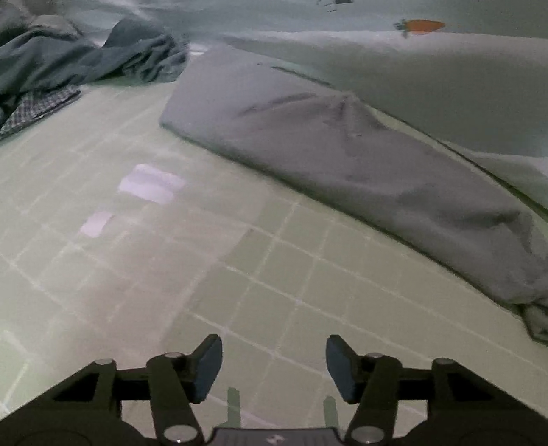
- Locate the bare green grid mat and estimate the distance from the camera (m). Answer in JSON.
- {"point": [113, 280], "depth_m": 0.22}
- The long grey garment located at (x=367, y=170) is it farther from camera than the spot at pixel (x=414, y=378)? Answer in JSON.
- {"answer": true}
